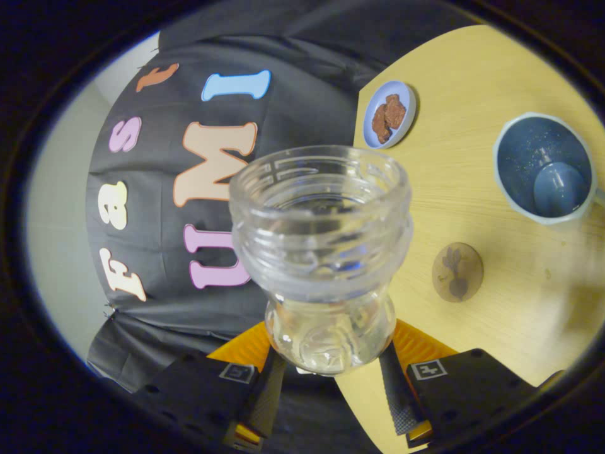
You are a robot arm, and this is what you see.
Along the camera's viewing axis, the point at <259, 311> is 812 millimetres out.
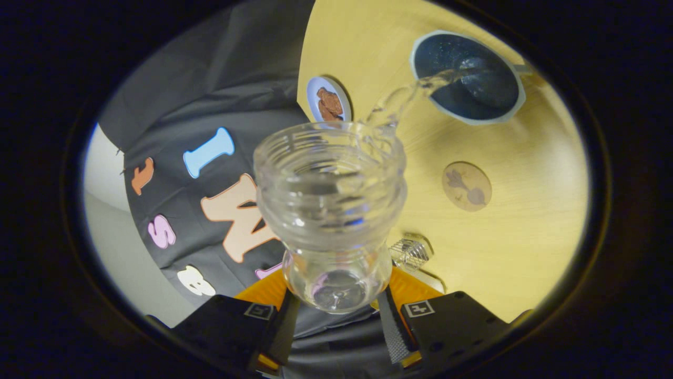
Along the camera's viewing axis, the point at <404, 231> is 424 millimetres out.
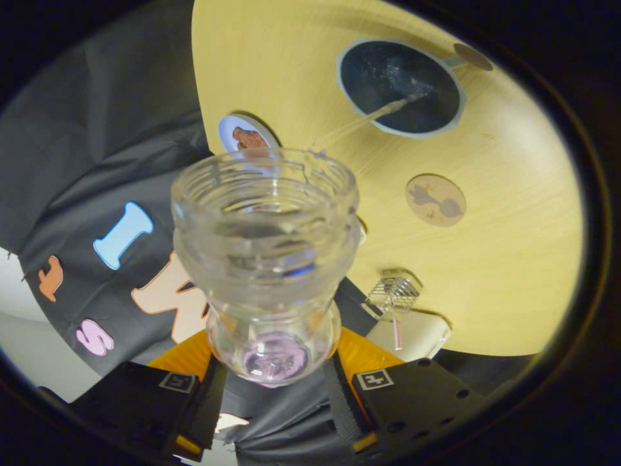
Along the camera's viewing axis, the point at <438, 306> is 385 millimetres out.
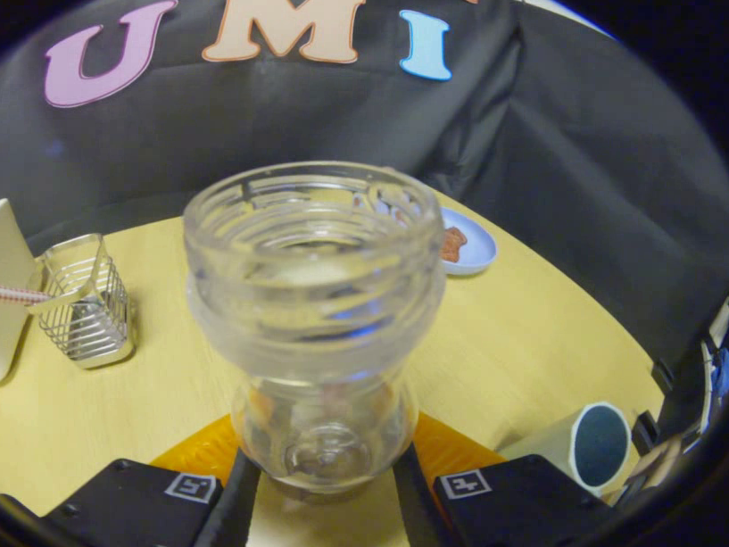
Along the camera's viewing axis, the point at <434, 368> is 253 millimetres out.
